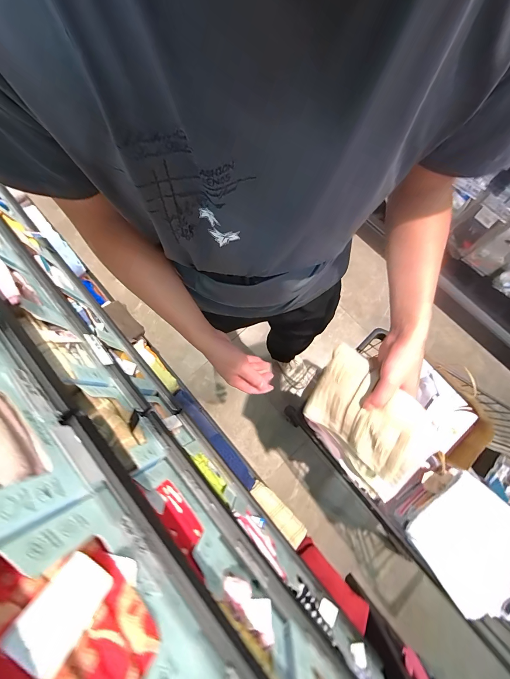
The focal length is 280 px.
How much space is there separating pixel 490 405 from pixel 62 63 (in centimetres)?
85.7

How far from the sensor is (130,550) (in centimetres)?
32.3

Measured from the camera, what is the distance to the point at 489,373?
1325 millimetres

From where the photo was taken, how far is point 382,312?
1419 mm

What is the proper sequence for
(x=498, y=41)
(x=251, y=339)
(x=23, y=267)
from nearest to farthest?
(x=498, y=41) < (x=23, y=267) < (x=251, y=339)

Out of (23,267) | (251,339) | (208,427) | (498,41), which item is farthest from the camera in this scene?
(251,339)

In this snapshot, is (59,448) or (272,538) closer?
(59,448)

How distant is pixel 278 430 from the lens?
1303 millimetres

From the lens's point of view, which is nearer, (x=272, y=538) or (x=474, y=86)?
(x=474, y=86)

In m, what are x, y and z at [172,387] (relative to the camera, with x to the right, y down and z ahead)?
(-0.323, 0.191, 1.098)

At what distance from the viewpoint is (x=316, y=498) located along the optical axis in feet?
4.029

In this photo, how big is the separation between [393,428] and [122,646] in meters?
0.369

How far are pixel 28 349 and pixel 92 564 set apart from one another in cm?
33.0

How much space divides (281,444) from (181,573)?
96.6cm

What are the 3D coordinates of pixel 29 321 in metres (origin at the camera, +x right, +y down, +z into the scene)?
(-0.456, -0.035, 0.565)

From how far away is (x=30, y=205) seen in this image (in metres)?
1.331

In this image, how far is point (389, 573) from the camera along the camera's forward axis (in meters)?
1.171

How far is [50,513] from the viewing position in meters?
0.278

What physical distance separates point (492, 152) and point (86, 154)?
0.370 m

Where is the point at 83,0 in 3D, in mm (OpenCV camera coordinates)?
(-85, -168, 139)

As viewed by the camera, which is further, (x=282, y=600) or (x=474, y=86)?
(x=282, y=600)

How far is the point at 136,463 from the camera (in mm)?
494

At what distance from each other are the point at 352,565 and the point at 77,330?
1377 millimetres
